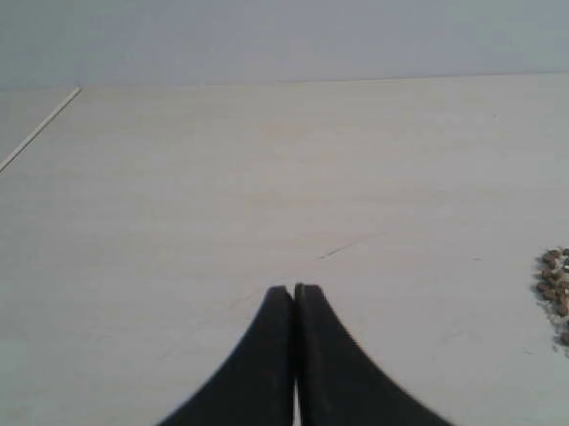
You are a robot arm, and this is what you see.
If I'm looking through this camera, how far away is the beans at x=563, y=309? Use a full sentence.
Seen from the camera, the beans at x=563, y=309 lie at a depth of 0.324 m.
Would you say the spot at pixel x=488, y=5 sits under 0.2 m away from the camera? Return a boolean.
False
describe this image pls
A mostly bare, pale flat surface with a cluster of small brown bits at the right edge and dark, pointed gripper fingers at the bottom center.
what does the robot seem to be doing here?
Not clear from this frame, but it may be about to handle or sweep up the small brown pieces.
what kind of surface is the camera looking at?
Pale, worn-looking flat tabletop
